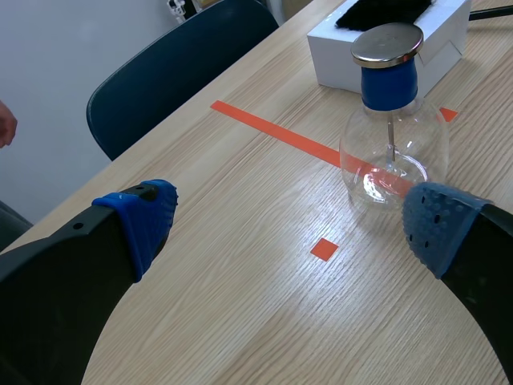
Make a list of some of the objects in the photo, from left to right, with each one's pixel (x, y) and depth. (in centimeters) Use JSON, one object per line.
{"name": "dark blue chair", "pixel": [167, 73], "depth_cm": 59.9}
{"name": "orange tape", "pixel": [324, 249], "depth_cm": 30.8}
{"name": "clear glass jar", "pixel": [383, 154], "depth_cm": 25.6}
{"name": "orange tape", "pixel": [393, 183], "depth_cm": 26.9}
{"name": "white cardboard box", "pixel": [444, 25], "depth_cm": 34.2}
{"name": "orange tape", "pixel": [449, 115], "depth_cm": 35.9}

